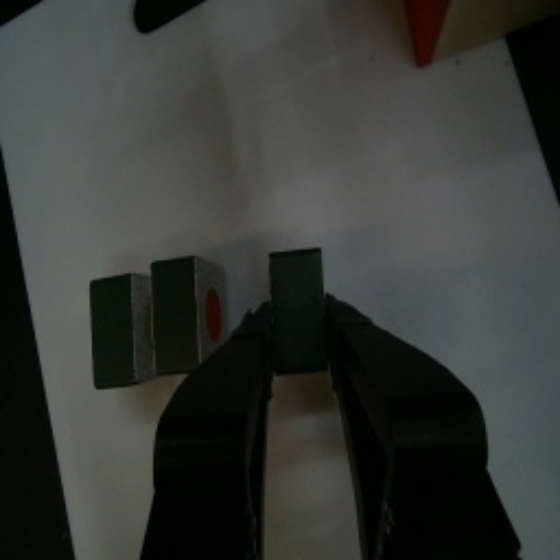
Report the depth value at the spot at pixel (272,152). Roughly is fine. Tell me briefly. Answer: It's roughly 19 cm from the lens.
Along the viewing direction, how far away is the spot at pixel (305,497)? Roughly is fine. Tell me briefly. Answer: That's 17 cm.
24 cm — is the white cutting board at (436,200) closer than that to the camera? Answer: Yes
